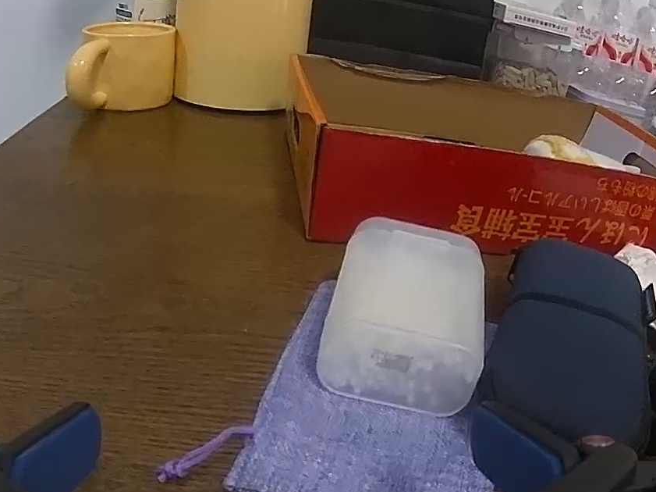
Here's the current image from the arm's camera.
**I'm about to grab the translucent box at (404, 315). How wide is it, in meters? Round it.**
~0.06 m

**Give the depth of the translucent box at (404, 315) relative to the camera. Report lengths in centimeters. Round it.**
~22 cm

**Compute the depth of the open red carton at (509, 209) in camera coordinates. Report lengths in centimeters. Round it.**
~34 cm

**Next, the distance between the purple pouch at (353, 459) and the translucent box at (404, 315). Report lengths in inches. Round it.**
~2 in

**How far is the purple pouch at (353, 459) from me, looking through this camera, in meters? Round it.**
~0.19 m

